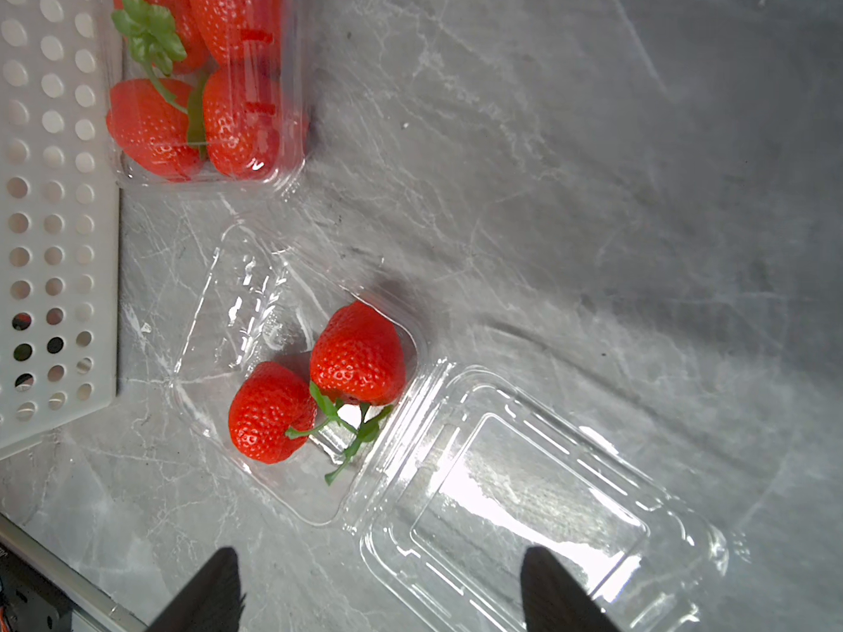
For alignment with the open container at (233, 312), what lateral step should the arm take, in cm?
left 7.9

How far does the hand need to go straight ahead to be even with the open container at (233, 312), in cm? Just the number.
14.0

